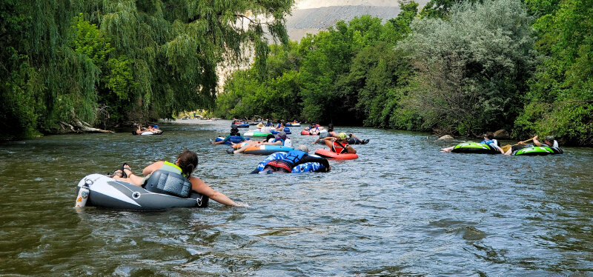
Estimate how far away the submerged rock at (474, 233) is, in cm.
633.6
